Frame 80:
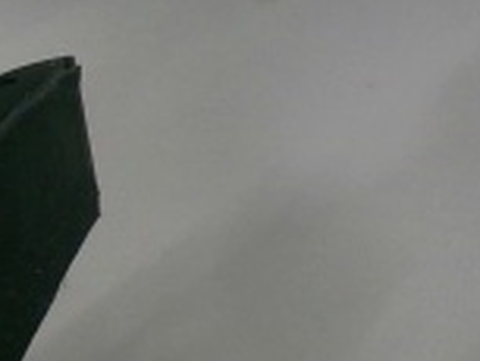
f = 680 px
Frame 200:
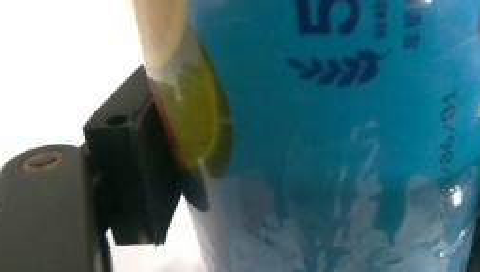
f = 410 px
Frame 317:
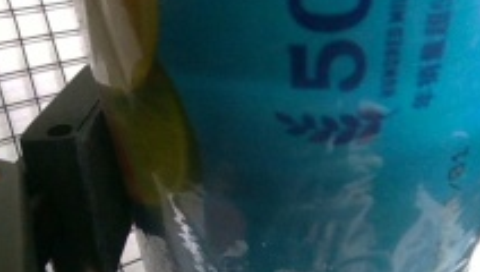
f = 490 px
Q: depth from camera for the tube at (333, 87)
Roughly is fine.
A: 2 inches
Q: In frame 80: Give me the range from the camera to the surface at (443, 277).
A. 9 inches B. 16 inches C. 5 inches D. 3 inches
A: C. 5 inches
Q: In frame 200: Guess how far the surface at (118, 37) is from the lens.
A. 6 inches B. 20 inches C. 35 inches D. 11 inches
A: D. 11 inches
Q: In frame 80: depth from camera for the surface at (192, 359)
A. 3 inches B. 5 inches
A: B. 5 inches
